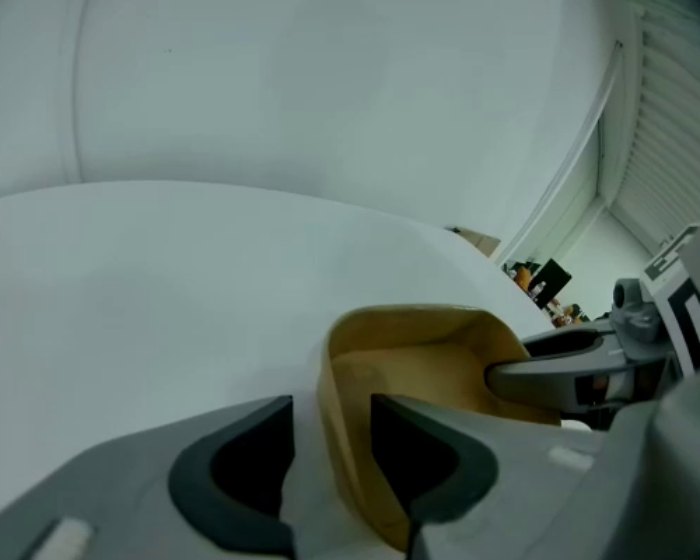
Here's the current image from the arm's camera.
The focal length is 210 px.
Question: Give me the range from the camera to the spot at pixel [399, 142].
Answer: Around 45.0 cm.

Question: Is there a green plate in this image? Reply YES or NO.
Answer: NO.

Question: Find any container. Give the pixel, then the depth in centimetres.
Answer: [440, 366], 14.2 cm

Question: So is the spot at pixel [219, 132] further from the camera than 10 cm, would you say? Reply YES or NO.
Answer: YES.

